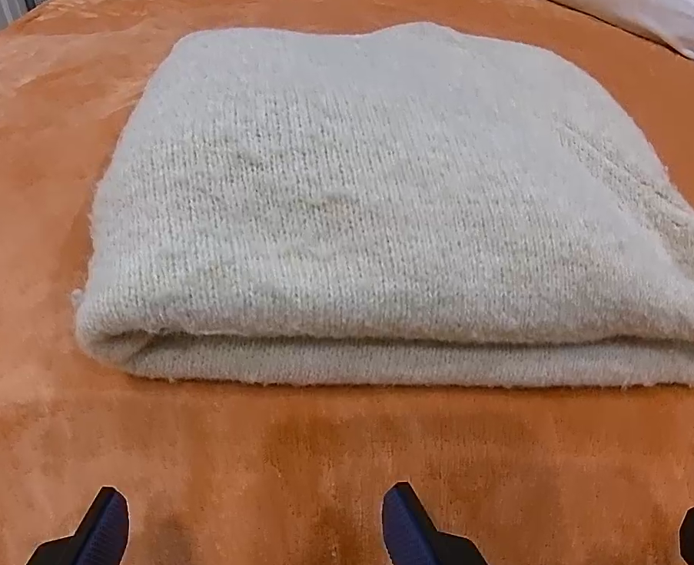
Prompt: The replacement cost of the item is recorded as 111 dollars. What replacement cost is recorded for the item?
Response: 111 dollars

Prompt: Of the spot at [231, 387] and the spot at [297, 325], which sits deeper in the scene? Reply in plain English.
Response: That's the spot at [231, 387].

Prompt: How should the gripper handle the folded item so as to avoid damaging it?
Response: Grasp it gently through its folded layers and lift it slowly, so that the yarn is not snagged or pulled.

Prompt: Range to the cream knitted sweater at [376, 213]? (Unit: millimeters) Reply in plain English.
Response: The depth is 141 millimeters.

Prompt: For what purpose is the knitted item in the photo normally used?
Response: Providing warmth

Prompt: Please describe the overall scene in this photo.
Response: A folded, pale knitted item lies on a soft orange surface. The dark tips of a gripper are visible along the bottom edge, and part of a white object appears in the upper right corner.

Prompt: What is the distance between the camera and the spot at [584, 392]? (Unit: millimeters) Reply in plain English.
Response: Depth: 168 millimeters.

